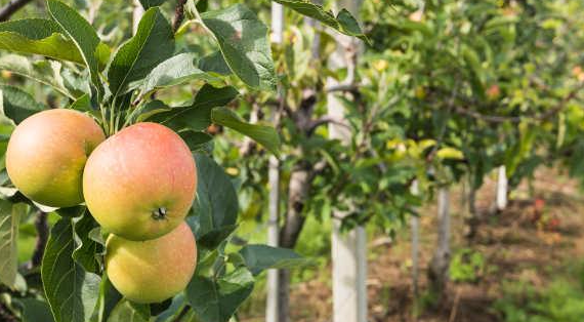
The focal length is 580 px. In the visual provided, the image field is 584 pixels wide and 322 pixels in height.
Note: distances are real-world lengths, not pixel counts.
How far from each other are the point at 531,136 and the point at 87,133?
1535 mm

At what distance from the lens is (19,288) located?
82 cm

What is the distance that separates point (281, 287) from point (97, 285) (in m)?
1.55

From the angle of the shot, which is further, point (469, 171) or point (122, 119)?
point (469, 171)

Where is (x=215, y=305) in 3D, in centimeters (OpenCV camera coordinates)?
(-8, 15, 60)

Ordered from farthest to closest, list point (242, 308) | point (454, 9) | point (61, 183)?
point (242, 308) > point (454, 9) > point (61, 183)

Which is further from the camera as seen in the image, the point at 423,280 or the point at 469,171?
the point at 423,280

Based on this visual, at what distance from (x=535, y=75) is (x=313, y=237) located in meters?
1.84

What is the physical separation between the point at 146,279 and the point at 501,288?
328 centimetres

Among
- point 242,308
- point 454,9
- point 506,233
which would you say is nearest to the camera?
point 454,9

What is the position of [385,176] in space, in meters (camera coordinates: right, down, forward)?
(0.25, 0.04, 1.55)

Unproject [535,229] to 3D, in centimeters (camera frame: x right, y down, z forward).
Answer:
(191, 53, 446)

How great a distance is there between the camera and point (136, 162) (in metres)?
0.43

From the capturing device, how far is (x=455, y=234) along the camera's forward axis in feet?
14.0

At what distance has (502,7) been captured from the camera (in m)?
2.75

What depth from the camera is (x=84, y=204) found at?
0.51 m

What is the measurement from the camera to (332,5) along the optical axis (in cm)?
168

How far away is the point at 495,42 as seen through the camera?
247cm

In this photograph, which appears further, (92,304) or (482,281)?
(482,281)

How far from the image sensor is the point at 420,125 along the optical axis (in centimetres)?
187

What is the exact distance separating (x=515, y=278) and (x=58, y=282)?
354 cm

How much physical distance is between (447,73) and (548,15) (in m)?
1.08

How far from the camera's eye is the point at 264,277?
305 centimetres
